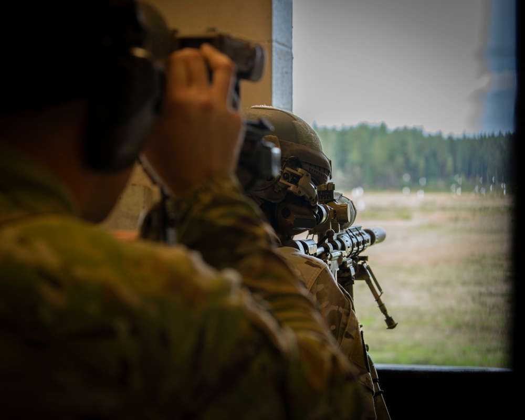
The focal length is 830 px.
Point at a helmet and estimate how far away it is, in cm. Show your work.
Pixel: (294, 172)
Opposite edges: (285, 111), (297, 233)
Span in pixels = √((297 - 285)² + (233 - 111)²) = 123 px
True span ≈ 21.9 cm
Depth = focal length · true span / span in pixels = 830 · 21.9 / 123 = 147.8 cm
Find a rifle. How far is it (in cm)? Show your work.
Pixel: (343, 245)
Opposite edges: (317, 187), (390, 328)
Span in pixels = √((390 - 317)² + (328 - 187)²) = 159 px
True span ≈ 32.6 cm
Depth = focal length · true span / span in pixels = 830 · 32.6 / 159 = 170.2 cm
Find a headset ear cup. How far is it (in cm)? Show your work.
Pixel: (121, 112)
Opposite edges: (103, 170), (137, 57)
Span in pixels = √((137 - 103)² + (170 - 57)²) = 118 px
True span ≈ 11.5 cm
Depth = focal length · true span / span in pixels = 830 · 11.5 / 118 = 80.9 cm
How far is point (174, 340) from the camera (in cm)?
76.7
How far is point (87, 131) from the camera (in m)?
0.803
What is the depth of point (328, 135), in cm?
212.2
